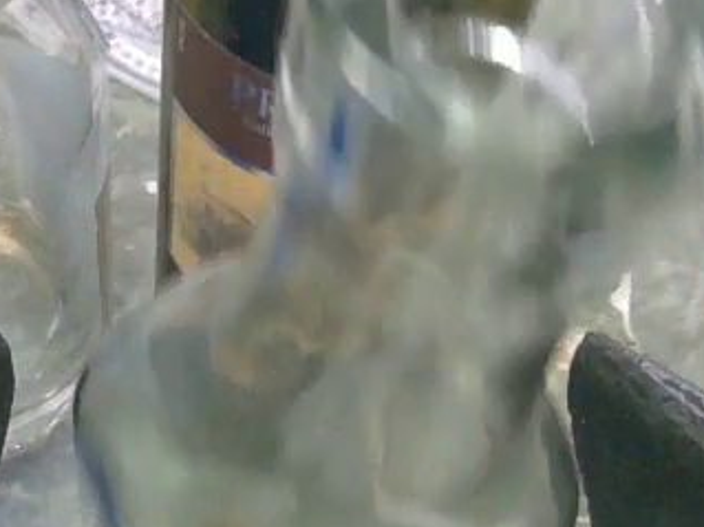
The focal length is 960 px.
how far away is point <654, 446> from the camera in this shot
roughly 4.4 inches
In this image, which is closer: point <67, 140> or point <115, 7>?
point <67, 140>
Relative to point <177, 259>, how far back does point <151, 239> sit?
roughly 4.2 inches
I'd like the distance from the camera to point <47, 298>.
roughly 12.5 inches
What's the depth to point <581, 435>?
roughly 5.7 inches
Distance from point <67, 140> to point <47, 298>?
roughly 4.1 inches
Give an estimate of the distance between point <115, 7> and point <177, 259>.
roughly 8.0 inches
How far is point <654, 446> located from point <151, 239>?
roughly 10.2 inches
